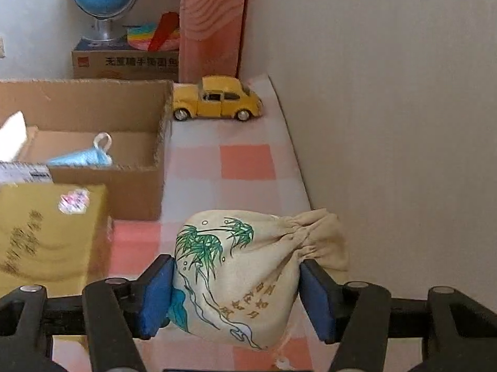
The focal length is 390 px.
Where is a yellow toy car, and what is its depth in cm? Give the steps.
Pixel: (218, 96)
Edges: (217, 75), (217, 117)
Apparent size = 117 − 75 = 42 px
True size ≈ 5.2 cm
Distance from the camera = focal length × true size / apparent size = 390 × 5.2 / 42 = 48.3 cm
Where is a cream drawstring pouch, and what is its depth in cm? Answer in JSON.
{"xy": [235, 278], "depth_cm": 12.8}
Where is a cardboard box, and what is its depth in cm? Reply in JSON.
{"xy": [64, 113], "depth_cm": 39.9}
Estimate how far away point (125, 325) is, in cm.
7.5
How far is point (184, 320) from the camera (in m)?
0.127
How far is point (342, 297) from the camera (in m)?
0.097
